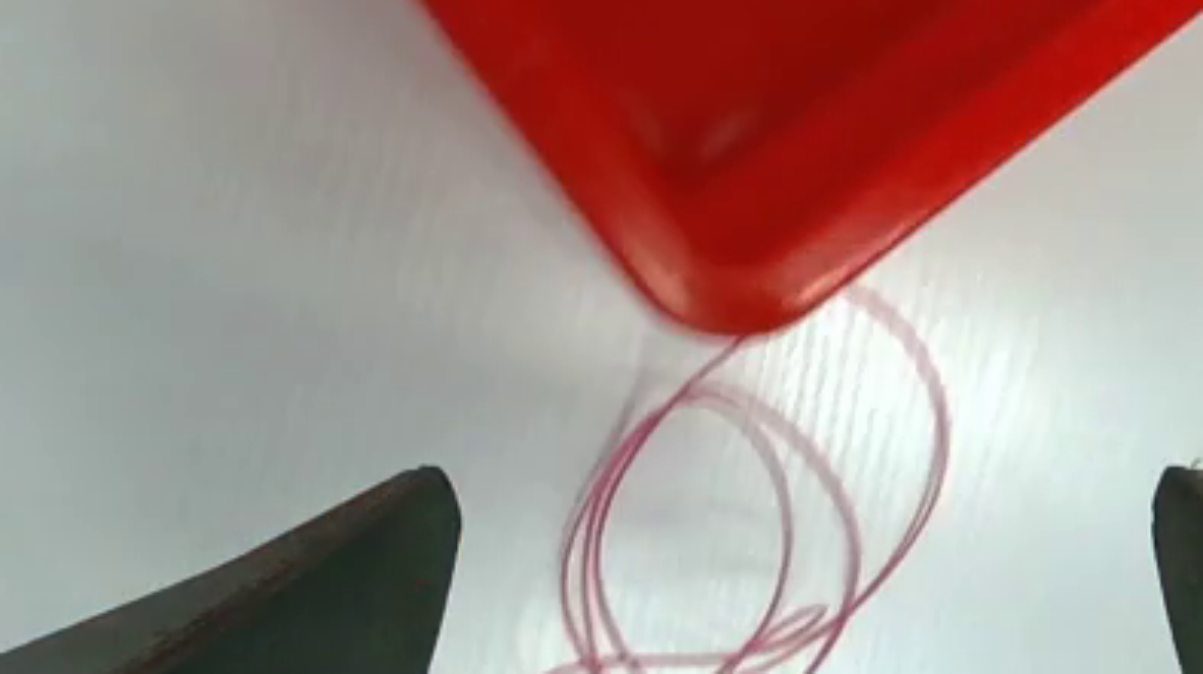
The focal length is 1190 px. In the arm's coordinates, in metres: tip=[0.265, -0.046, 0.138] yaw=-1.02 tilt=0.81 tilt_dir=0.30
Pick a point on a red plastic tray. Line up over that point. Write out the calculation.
Red plastic tray: at (746, 257)
Where the gripper would land: (629, 388)
Gap right in the picture: about 0.009 m
Gap up in the picture: about 0.031 m
Picture right, in the arm's axes = (cos(yaw), sin(yaw)) = (cos(-1.02), sin(-1.02)) = (0.523, -0.852)
Picture up, in the arm's axes = (-sin(yaw), cos(yaw)) = (0.852, 0.523)
Move = gap right * picture right + gap up * picture up = 0.009 * (0.523, -0.852) + 0.031 * (0.852, 0.523) = (0.031, 0.009) m
Target = tip + move = (0.265, -0.046) + (0.031, 0.009) = (0.296, -0.037) m
Distance to move = sqrt(0.031^2 + 0.009^2) = 0.032 m
Lined up already (within 0.02 m)? 0.032 >= 0.02, so no
